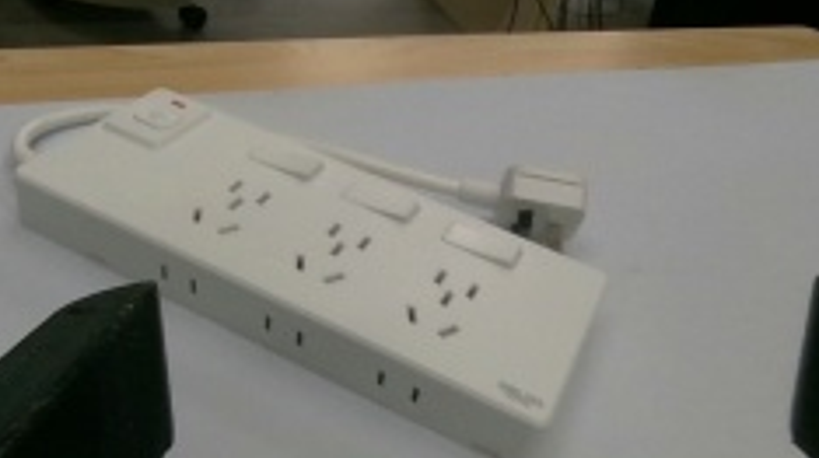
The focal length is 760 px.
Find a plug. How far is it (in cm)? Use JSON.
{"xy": [540, 204], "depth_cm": 31.4}
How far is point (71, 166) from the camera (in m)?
0.29
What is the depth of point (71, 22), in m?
1.75
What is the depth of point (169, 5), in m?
1.78
